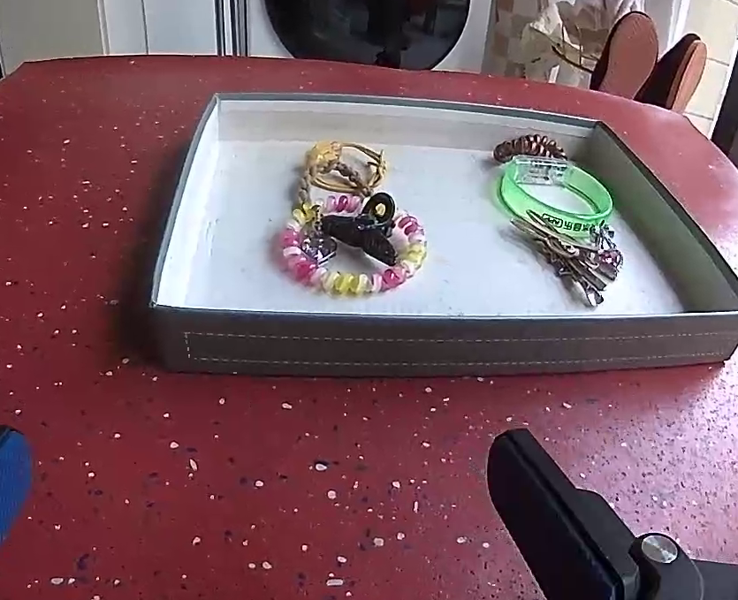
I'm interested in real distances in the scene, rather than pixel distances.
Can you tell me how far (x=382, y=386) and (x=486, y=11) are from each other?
4.142 feet

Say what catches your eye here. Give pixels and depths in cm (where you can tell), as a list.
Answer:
- green bangle (557, 195)
- pink-and-yellow coil bracelet (353, 279)
- grey tray (446, 345): 21.0 cm
- brown coil tie (530, 148)
- black clip (362, 235): 26.5 cm

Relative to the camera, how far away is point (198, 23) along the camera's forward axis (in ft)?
3.88

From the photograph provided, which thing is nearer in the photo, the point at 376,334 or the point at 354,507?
the point at 354,507

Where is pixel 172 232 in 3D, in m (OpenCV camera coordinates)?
(-0.084, -0.029, 0.222)

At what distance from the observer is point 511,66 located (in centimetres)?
134.0

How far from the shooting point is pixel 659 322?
21.7 centimetres

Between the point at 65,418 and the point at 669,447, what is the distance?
253mm

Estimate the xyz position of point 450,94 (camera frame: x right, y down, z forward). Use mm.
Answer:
(80, -185, 471)

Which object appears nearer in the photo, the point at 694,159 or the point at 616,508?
the point at 616,508

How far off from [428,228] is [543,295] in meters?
0.07

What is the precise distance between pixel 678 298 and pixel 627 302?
0.04m

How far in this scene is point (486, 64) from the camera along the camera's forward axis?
1346 mm

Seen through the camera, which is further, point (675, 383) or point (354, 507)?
point (675, 383)

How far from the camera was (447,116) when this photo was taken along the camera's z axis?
0.36 m

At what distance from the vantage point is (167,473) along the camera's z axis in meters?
0.18

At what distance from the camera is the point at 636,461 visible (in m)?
0.20

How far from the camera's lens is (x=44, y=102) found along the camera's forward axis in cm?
39.6
